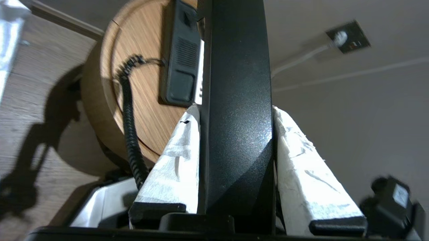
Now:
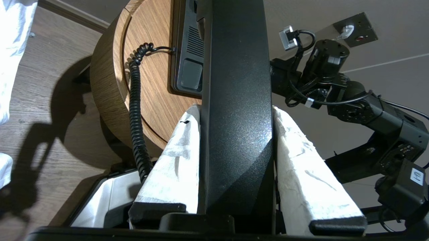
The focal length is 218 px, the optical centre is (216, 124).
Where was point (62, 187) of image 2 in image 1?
[56, 196]
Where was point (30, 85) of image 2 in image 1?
[23, 94]
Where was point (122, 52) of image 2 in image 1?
[110, 64]
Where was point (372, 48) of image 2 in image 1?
[365, 55]
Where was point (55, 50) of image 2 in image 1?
[48, 58]
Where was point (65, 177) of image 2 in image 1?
[59, 185]
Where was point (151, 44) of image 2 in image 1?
[141, 56]
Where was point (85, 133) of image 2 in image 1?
[79, 140]
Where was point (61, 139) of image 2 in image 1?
[55, 146]
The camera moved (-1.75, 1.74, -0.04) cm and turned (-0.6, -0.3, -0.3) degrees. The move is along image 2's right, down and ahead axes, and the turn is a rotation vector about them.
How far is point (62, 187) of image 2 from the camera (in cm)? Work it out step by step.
Same point in image 1: (56, 196)
Lens distortion: small
With the camera's turn undone = (56, 196) rotated by (0.6, 0.3, 0.3) degrees = (58, 192)
Disparity in y = 192 - 187 = 5 px, too small to triangulate
Estimated depth ~ 79.9 cm
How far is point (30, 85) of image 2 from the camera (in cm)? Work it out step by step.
Same point in image 1: (23, 94)
Lens distortion: small
With the camera's turn undone = (23, 94) rotated by (0.6, 0.3, 0.3) degrees = (25, 91)
Disparity in y = 91 - 85 = 6 px, too small to triangulate
Estimated depth ~ 72.2 cm
